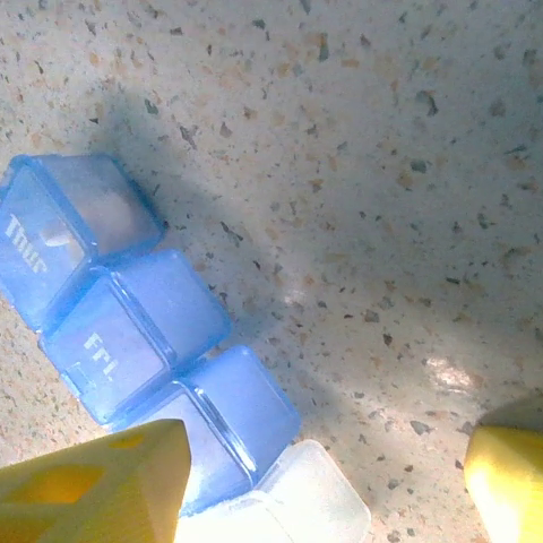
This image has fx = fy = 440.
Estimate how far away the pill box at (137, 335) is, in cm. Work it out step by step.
Real size ≈ 8.6 cm
Edge pixels: (13, 159), (248, 491)
Size in the image = √((248 − 13)² + (491 − 159)²) = 407 px
Depth = focal length × real size ÷ size in the image = 440 × 8.6 ÷ 407 = 9.3 cm
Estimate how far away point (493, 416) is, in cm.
8.7
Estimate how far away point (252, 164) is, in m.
0.094
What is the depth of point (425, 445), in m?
0.096
